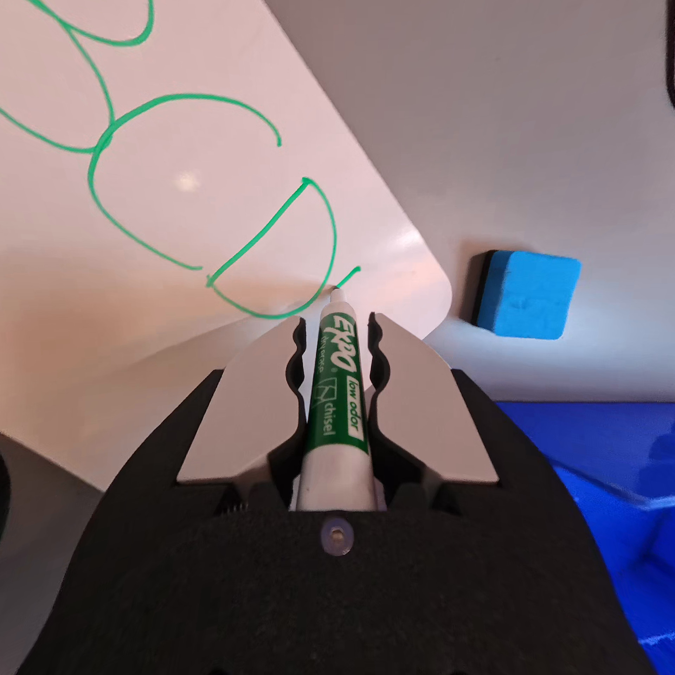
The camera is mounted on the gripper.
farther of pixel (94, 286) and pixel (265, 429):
pixel (94, 286)
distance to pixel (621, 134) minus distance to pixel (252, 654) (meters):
0.13
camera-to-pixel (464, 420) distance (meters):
0.08
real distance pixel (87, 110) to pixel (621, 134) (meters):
0.28
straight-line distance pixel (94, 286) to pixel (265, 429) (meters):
0.12
